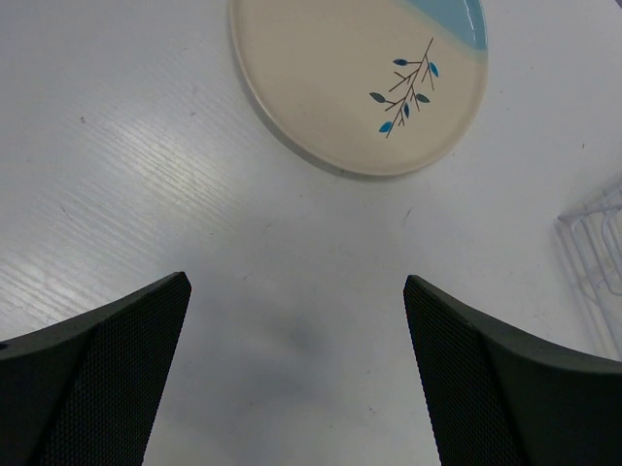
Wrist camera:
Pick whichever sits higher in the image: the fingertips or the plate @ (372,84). The plate @ (372,84).
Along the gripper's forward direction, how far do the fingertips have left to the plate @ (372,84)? 18.4 cm.
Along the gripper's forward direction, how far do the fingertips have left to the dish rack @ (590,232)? 15.2 cm.
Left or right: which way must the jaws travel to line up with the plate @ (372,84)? Right.
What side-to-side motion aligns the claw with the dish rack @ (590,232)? 27.1 cm right.
